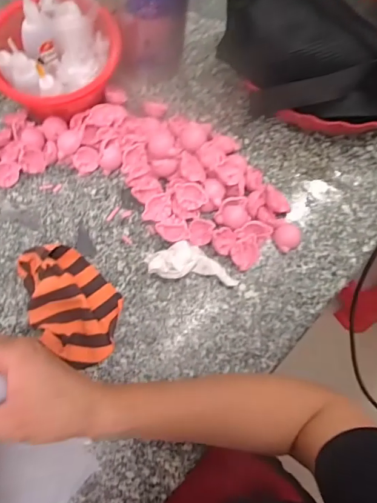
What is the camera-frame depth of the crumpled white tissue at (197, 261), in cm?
42.9
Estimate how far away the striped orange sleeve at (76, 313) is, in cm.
41.9
